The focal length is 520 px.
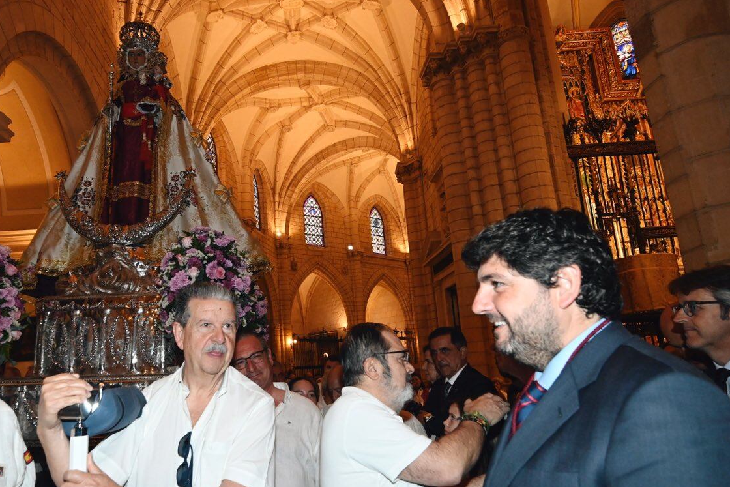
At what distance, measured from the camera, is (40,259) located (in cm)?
356

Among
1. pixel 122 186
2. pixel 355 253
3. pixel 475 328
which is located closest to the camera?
pixel 122 186

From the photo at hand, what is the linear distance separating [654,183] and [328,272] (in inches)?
633

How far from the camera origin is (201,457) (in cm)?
183

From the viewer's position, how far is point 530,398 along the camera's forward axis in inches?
66.5

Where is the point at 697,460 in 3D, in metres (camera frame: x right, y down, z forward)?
(0.67, 0.45, 1.24)

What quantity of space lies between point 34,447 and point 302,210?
74.6ft

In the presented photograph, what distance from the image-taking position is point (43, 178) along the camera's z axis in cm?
800

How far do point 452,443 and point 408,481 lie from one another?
21cm

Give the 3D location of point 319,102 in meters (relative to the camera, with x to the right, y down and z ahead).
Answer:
(-2.10, -5.86, 21.53)

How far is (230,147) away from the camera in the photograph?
20959 mm

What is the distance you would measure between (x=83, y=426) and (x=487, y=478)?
1162 mm

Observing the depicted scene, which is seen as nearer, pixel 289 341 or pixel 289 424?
pixel 289 424

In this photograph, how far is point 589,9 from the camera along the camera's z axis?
1834 cm

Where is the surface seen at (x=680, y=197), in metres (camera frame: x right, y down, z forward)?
(2.08, -0.32, 4.06)

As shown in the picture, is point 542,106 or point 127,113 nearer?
point 127,113

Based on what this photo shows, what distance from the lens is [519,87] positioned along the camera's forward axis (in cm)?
1039

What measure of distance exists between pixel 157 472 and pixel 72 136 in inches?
312

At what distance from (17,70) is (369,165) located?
21.6 meters

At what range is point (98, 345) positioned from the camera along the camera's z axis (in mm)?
3139

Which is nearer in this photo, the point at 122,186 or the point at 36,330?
the point at 36,330

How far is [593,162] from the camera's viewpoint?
36.3ft

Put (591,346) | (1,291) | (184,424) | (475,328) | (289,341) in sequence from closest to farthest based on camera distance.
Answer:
1. (591,346)
2. (184,424)
3. (1,291)
4. (475,328)
5. (289,341)
